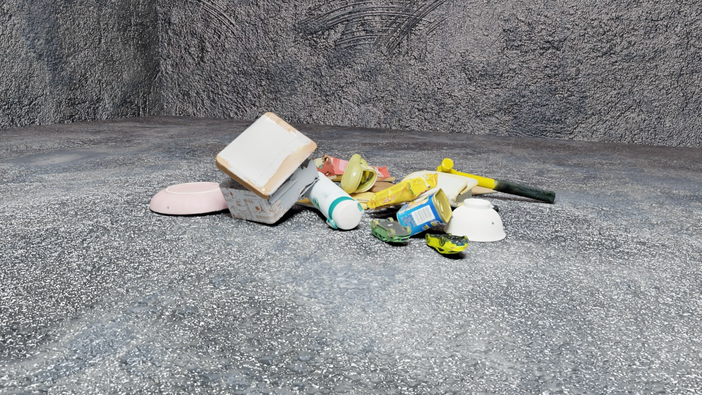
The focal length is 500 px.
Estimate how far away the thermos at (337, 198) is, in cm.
105.5
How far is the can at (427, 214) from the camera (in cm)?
95.9
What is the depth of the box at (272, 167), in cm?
101.0
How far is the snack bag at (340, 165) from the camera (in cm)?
146.2
